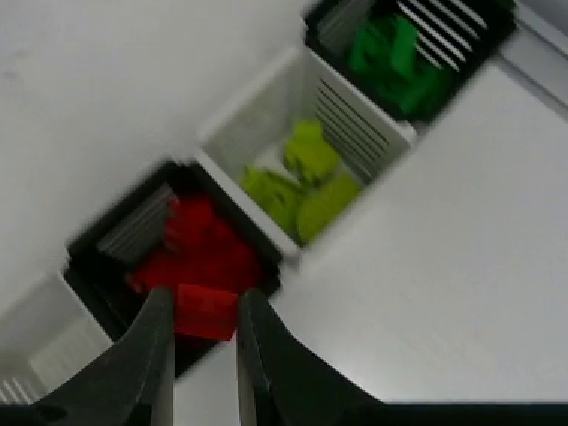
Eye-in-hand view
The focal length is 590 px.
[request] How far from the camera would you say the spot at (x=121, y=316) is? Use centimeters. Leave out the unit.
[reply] 28.6
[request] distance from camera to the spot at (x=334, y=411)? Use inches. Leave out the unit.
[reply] 3.0
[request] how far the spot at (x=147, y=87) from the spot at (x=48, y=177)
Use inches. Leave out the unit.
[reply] 3.7
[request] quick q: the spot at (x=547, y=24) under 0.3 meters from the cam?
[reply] No.
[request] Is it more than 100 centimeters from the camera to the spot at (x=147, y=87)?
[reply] No.
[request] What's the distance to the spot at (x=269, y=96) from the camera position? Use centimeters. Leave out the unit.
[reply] 31.2
